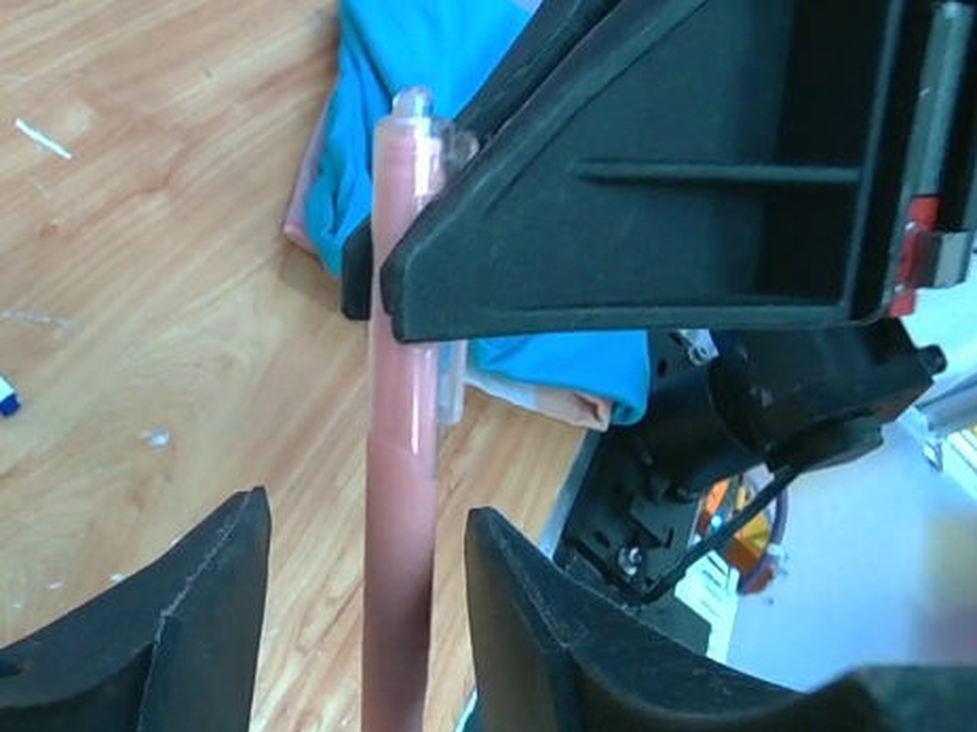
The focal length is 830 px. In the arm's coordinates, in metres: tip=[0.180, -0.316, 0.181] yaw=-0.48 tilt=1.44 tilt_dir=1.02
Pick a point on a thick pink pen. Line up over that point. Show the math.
Thick pink pen: at (412, 142)
Going straight down, the gripper lands at: (116, 693)
Offset right in the image ≈ -0.022 m, after correcting for the viewing angle (in raw pixels, the point is right of the landing spot)
Offset up in the image ≈ 0.033 m
Image right, in the arm's axes = (cos(yaw), sin(yaw)) = (cos(-0.48), sin(-0.48)) = (0.887, -0.462)
Image up, in the arm's axes = (-sin(yaw), cos(yaw)) = (0.462, 0.887)
Move = offset right × image right + offset up × image up = -0.022 × (0.887, -0.462) + 0.033 × (0.462, 0.887) = (-0.004, 0.039) m
Goal = tip + move = (0.180, -0.316) + (-0.004, 0.039) = (0.176, -0.277) m
Distance to move = √((-0.004)² + 0.039²) = 0.039 m
Lined up already (within 0.02 m)? 0.039 ≥ 0.02, so no
